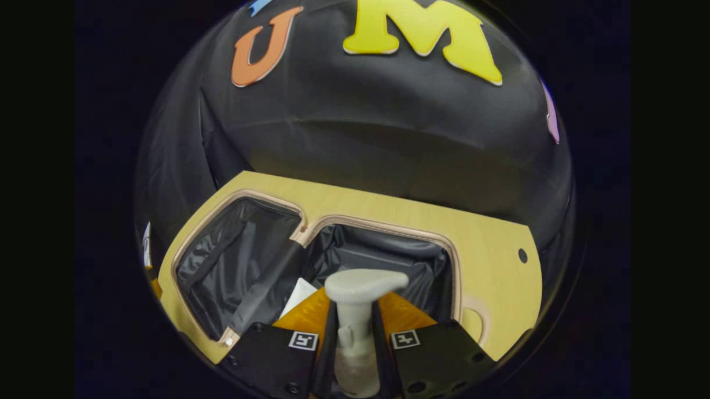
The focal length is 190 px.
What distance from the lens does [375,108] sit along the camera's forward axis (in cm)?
41.8

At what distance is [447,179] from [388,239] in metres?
0.302

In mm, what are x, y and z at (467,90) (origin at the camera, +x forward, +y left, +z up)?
(309, -254, 290)

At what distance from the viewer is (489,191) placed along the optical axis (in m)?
0.456

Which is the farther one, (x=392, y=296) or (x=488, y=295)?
(x=488, y=295)

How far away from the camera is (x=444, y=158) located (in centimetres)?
44.6

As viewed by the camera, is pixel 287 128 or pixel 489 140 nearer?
pixel 489 140

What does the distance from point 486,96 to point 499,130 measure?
10.1cm

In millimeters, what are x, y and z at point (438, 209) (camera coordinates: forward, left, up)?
(415, -195, -23)

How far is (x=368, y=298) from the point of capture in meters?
0.097

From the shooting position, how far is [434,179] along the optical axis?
0.496 metres

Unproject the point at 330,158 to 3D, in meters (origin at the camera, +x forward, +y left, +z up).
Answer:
(0.545, 0.072, 0.140)

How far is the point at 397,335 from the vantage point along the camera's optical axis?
6.3cm

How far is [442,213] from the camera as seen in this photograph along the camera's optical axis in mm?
404

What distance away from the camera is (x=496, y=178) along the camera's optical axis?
1.391ft

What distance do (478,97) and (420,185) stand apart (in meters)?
0.327

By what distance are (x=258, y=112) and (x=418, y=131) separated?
0.474 meters

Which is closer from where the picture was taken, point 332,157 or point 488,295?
point 488,295

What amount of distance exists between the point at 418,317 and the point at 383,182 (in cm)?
49.3

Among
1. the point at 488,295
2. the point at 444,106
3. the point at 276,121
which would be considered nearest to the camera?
the point at 488,295

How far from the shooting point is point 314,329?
2.91 inches

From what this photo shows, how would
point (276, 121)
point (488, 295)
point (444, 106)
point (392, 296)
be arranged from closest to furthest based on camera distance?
point (392, 296), point (488, 295), point (444, 106), point (276, 121)

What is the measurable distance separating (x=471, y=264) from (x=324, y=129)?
0.500 meters
